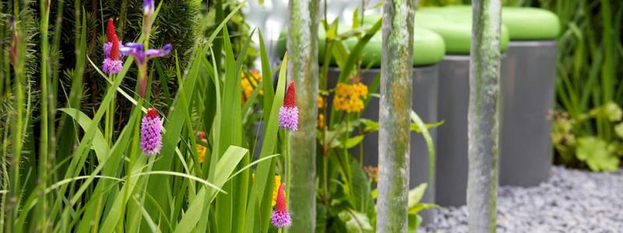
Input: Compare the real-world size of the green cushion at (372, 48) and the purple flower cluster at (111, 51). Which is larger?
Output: I think the green cushion.
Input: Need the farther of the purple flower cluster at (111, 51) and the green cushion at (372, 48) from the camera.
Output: Looks like the green cushion.
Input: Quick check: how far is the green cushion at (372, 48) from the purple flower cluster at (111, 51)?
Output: approx 1.17 m
